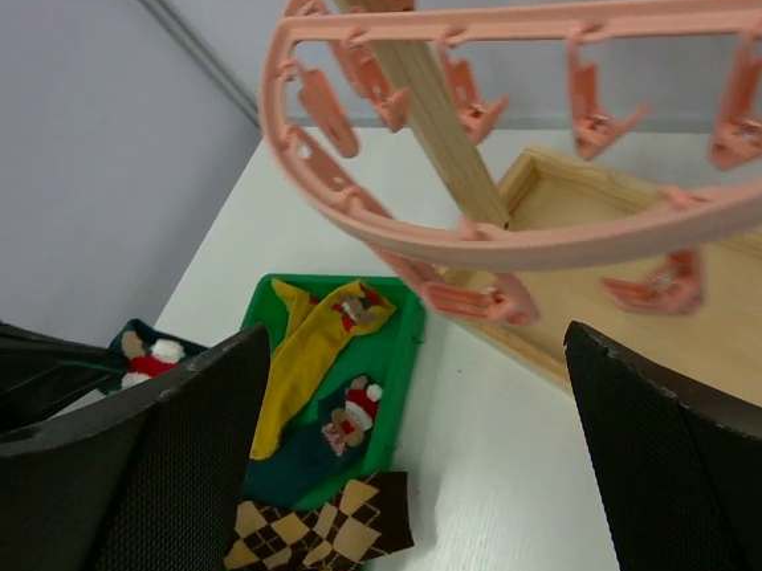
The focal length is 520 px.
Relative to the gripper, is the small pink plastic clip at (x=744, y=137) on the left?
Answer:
no
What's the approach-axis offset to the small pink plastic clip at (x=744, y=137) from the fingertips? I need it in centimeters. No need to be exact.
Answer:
8 centimeters
